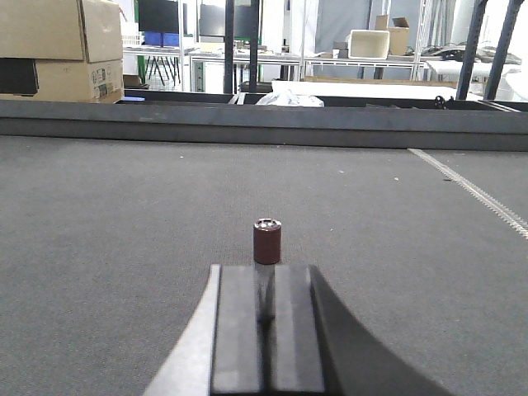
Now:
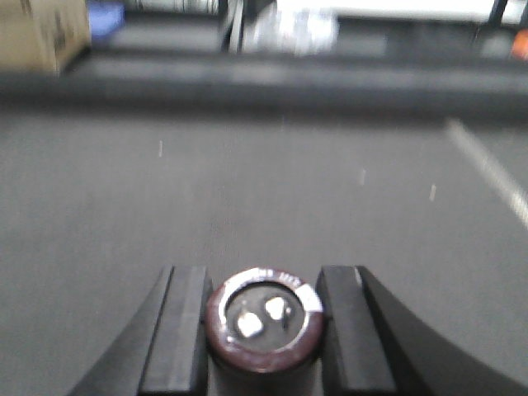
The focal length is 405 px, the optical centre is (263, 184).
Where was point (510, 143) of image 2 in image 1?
[462, 157]
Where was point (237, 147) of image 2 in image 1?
[241, 156]
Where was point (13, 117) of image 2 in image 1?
[63, 140]
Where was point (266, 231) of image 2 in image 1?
[264, 193]
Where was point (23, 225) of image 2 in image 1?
[77, 188]
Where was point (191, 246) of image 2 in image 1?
[206, 199]
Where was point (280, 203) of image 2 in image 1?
[275, 181]
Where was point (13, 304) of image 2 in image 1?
[73, 220]
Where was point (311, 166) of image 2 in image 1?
[300, 165]
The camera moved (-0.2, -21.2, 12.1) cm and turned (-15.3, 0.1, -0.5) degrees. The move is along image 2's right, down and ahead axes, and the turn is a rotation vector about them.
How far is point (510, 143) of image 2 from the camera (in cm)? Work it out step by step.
Match in image 1: (462, 157)
Lens distortion: small
Without the rotation = (462, 157) rotated by (15.3, -0.1, 0.5) degrees = (473, 46)
Disparity in y = 46 − 143 = -97 px
Pixels from centre = 46 − 184 = -138 px
Depth = (focal length × move down − pixels from centre × move ahead) ÷ disparity = (405 × (-21.2) − (-138) × 12.1) ÷ (-97) = (-8586 − (-1669.8)) ÷ (-97) = -6916.2 ÷ (-97) = 71.3 cm
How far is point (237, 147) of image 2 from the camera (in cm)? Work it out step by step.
Match in image 1: (241, 156)
Lens distortion: small
Without the rotation = (241, 156) rotated by (15.3, -0.1, 0.5) degrees = (240, 42)
Disparity in y = 42 − 147 = -105 px
Pixels from centre = 42 − 184 = -142 px
Depth = (focal length × move down − pixels from centre × move ahead) ÷ disparity = (405 × (-21.2) − (-142) × 12.1) ÷ (-105) = (-8586 − (-1718.2)) ÷ (-105) = -6867.8 ÷ (-105) = 65.4 cm
